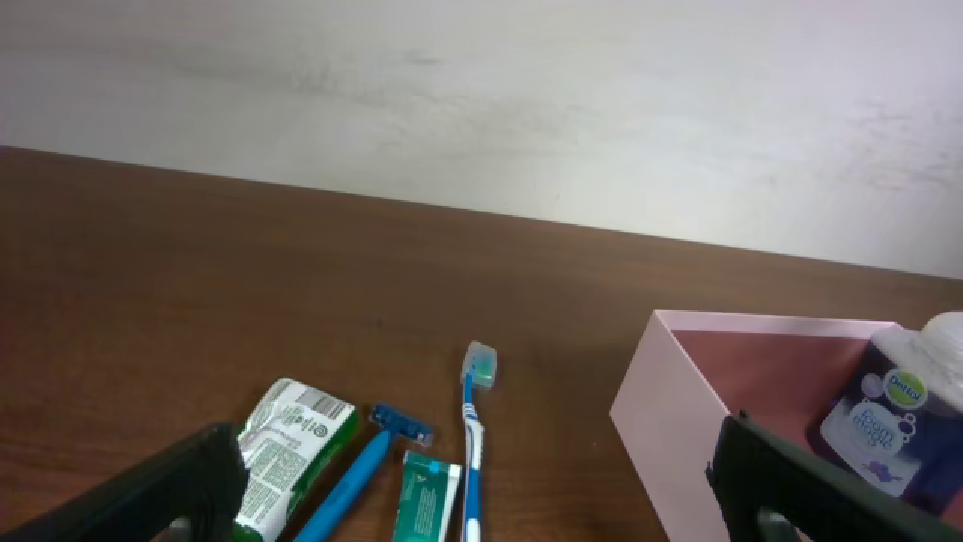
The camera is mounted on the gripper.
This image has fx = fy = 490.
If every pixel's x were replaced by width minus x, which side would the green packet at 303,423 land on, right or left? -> right
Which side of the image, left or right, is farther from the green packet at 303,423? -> right
